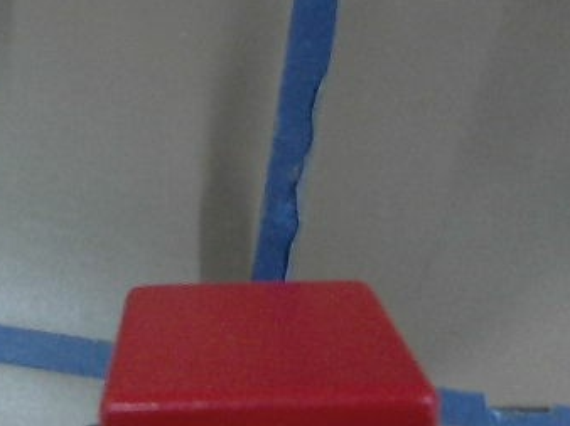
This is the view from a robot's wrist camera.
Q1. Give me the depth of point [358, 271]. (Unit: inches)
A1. That's 7.3 in.

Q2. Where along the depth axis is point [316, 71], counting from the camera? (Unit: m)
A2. It's about 0.174 m away.

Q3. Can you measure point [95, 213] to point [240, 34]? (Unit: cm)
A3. They're about 5.3 cm apart.

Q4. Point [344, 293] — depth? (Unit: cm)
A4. The camera is 17.3 cm from point [344, 293].

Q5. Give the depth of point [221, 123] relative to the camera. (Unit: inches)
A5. Roughly 6.9 in from the viewpoint.

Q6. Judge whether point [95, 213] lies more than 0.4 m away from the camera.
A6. no

